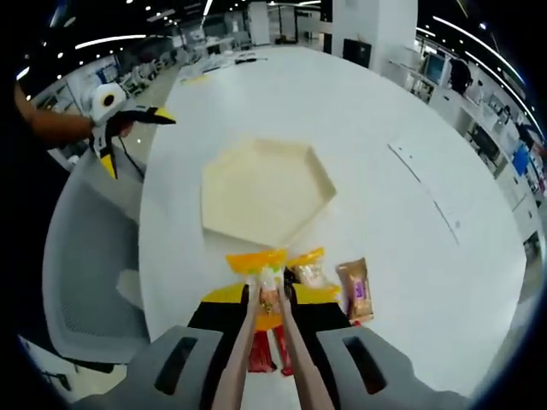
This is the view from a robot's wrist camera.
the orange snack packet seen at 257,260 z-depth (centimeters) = 15
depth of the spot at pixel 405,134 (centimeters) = 39
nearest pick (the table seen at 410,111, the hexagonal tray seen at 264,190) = hexagonal tray
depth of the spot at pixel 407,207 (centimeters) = 27
